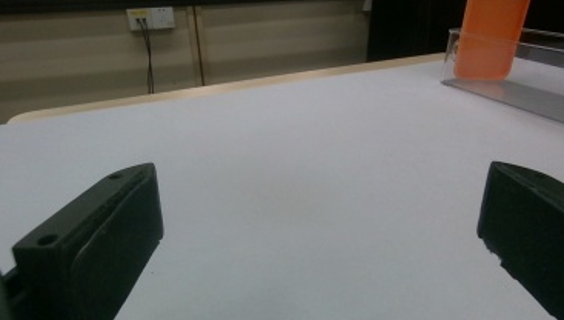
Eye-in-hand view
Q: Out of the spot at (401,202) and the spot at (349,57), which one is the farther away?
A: The spot at (349,57).
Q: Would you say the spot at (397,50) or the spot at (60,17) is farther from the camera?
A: The spot at (397,50).
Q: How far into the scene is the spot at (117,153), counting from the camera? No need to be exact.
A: Approximately 31 cm.
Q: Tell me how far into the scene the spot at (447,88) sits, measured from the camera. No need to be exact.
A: Approximately 45 cm.
